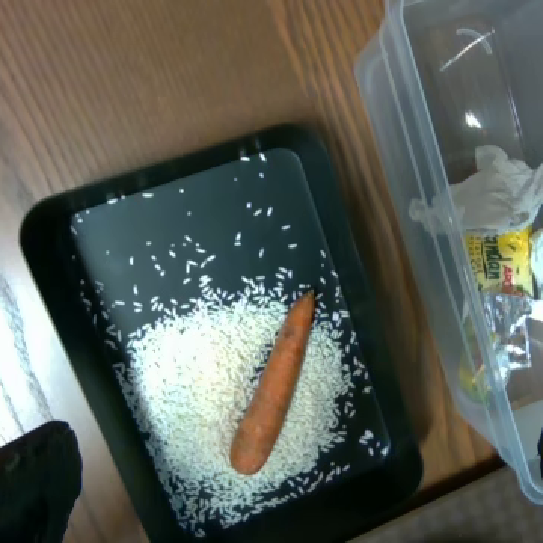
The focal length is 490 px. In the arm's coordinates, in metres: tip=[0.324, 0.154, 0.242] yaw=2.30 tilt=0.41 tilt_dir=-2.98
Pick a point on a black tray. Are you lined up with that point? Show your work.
Black tray: pixel (97, 225)
Spot straight below the gripper: (222, 280)
Offset right in the image ≈ -0.080 m
Offset up in the image ≈ 0.038 m
Image right, in the arm's axes = (cos(yaw), sin(yaw)) = (cos(2.30), sin(2.30)) = (-0.666, 0.746)
Image up, in the arm's axes = (-sin(yaw), cos(yaw)) = (-0.746, -0.666)
Move = offset right · image right + offset up · image up = -0.080 · (-0.666, 0.746) + 0.038 · (-0.746, -0.666) = (0.025, -0.085) m
New position = tip + move = (0.324, 0.154) + (0.025, -0.085) = (0.349, 0.069) m
Length of the move = √(0.025² + (-0.085)²) = 0.089 m
Lined up (within 0.02 m)? 0.089 ≥ 0.02, so no
